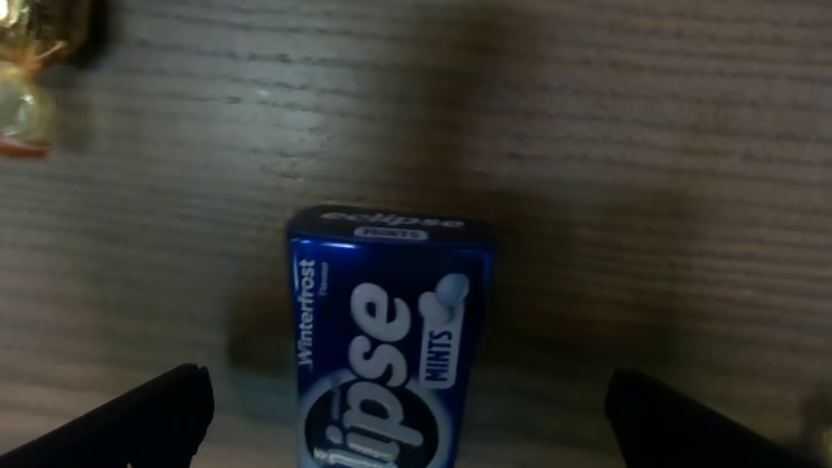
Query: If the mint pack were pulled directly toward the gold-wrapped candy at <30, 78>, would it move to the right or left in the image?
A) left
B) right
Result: A)
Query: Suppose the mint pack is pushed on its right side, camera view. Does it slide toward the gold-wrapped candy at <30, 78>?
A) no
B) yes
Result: B)
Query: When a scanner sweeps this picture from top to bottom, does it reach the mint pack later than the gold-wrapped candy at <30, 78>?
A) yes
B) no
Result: A)
